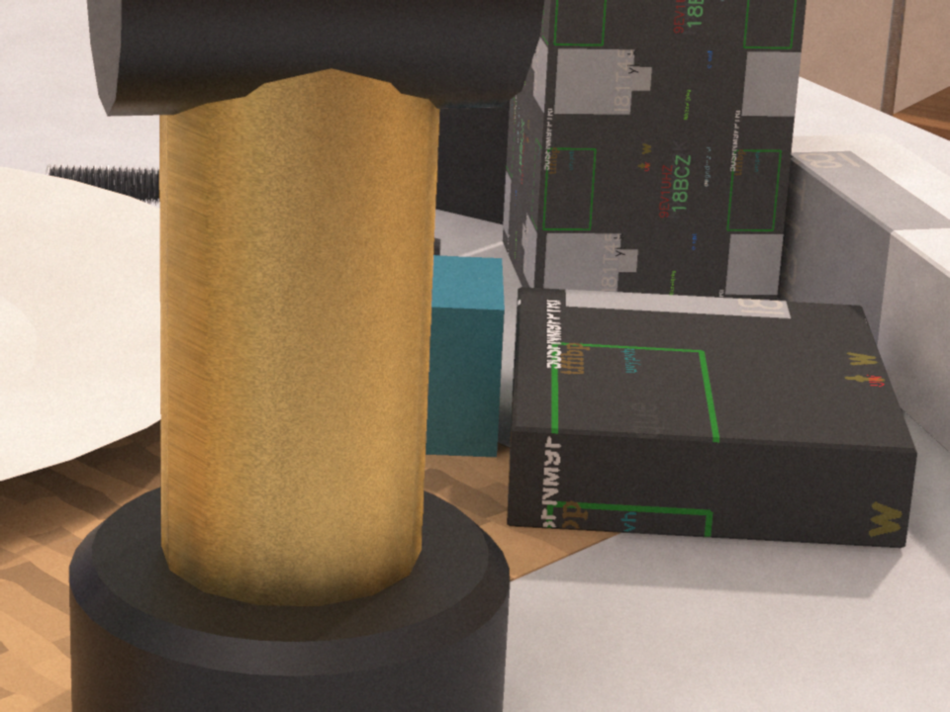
Tell me if the point at <341, 370> is nearer to the camera than 0.6 m. -> yes
Can you see whether the point at <940, 453> or the point at <374, 585> is farther from the camera? -> the point at <940, 453>
depth from camera for the point at <0, 278>
A rough figure will do. -> approx. 0.61 m
State how much farther from the camera the point at <778, 43> is than the box at <705, 420>. A rough figure will do. -> approx. 0.11 m
Okay, the point at <505, 400> versus the point at <377, 687>: which one's closer to the camera? -> the point at <377, 687>
What is the direct line distance between the point at <377, 687> and the box at <705, 420>? A rough figure will do. -> approx. 0.14 m
how far is the point at <940, 453> from the point at <505, 400> in real life
A rough figure will do. -> approx. 0.11 m
Say how far the point at <778, 43> is from the point at <374, 585>. A rough figure will do. -> approx. 0.27 m
